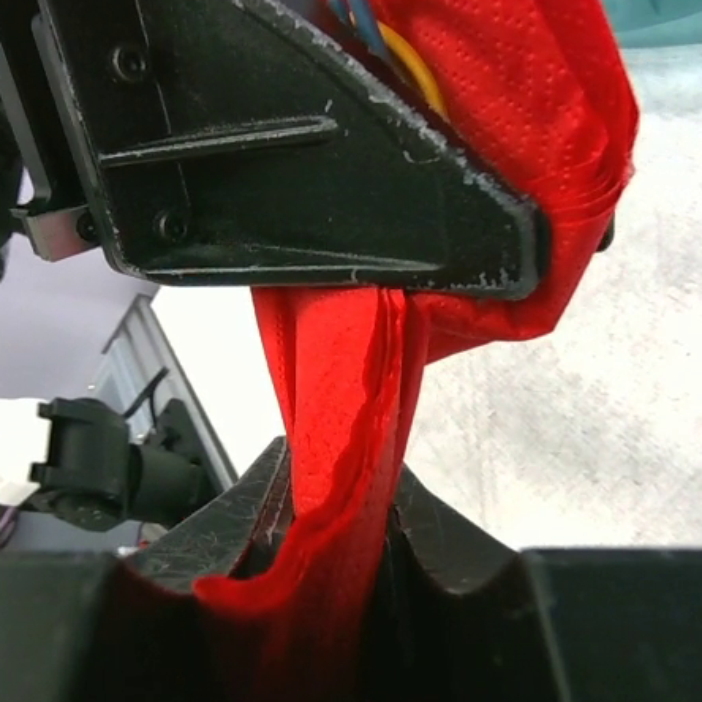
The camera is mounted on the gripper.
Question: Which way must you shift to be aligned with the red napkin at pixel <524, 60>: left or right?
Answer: Going by the photo, right.

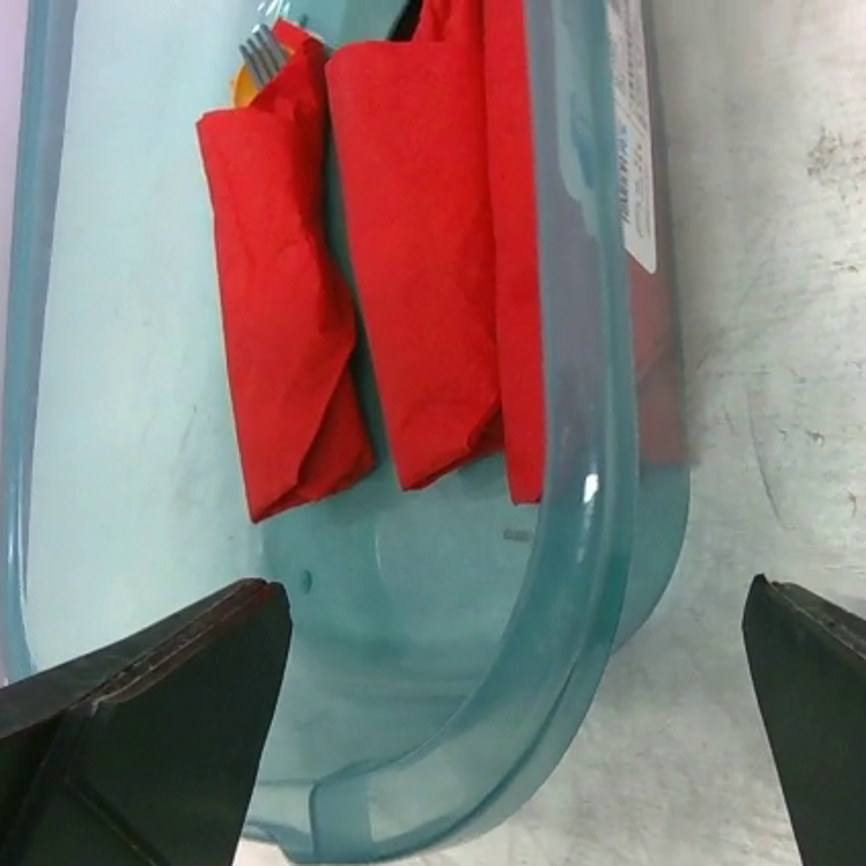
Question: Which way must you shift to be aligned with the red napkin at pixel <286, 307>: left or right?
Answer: Going by the photo, left.

